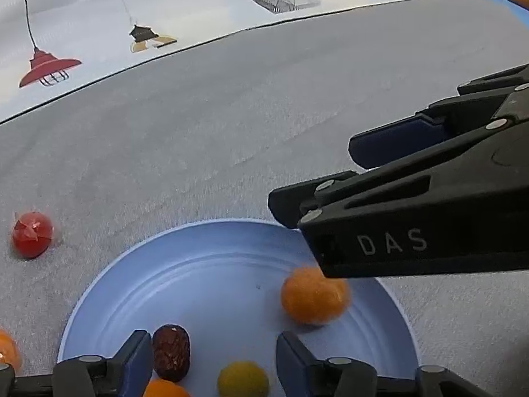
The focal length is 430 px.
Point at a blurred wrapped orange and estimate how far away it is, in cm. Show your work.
Pixel: (314, 297)
Edge pixels: (283, 284), (343, 313)
Apparent size = √((343 − 283)² + (313 − 284)²) = 67 px
Actual size ≈ 4.0 cm
Distance from the camera = focal length × actual size ÷ apparent size = 430 × 4.0 ÷ 67 = 25.7 cm
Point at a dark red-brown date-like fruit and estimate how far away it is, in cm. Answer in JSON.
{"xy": [171, 352], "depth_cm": 23.4}
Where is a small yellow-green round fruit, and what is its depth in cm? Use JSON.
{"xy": [243, 384], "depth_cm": 22.6}
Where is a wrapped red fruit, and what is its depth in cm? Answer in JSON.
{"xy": [33, 234], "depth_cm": 28.3}
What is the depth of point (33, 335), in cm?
25.3
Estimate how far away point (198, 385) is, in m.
0.23
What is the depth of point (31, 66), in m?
0.46
